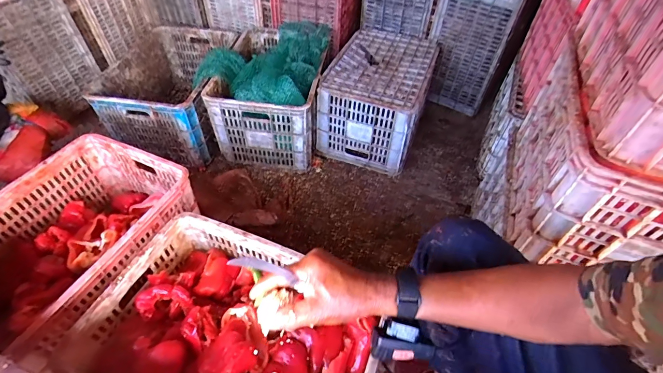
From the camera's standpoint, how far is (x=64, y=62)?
1324 millimetres

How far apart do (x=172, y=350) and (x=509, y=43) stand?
1.441 m

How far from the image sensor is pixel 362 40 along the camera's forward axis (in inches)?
52.40

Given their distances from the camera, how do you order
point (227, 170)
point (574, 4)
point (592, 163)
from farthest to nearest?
point (227, 170) → point (574, 4) → point (592, 163)

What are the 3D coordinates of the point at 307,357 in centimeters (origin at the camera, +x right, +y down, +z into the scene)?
(-4.5, 31.3, 62.4)

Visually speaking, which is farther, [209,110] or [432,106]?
[432,106]

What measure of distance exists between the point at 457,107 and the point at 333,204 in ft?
2.460

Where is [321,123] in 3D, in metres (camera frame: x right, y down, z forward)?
(-0.036, -0.225, 1.222)

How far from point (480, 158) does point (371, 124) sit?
1.506 feet

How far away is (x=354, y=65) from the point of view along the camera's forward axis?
49.13 inches

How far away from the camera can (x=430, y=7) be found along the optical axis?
4.229 feet

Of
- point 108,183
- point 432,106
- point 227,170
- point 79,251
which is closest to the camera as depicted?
point 79,251

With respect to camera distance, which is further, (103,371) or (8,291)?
(8,291)

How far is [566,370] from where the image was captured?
417mm

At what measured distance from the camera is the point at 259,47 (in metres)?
1.440

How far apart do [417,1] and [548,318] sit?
1.284m

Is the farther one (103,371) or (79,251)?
(79,251)

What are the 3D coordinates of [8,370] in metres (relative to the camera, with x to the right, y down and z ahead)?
(-0.464, 0.264, 0.489)

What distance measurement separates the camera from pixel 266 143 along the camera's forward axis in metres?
1.166

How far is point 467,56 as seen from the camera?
136.1 centimetres

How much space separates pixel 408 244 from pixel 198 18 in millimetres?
1351

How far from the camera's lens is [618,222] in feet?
1.815

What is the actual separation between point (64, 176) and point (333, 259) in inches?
34.78
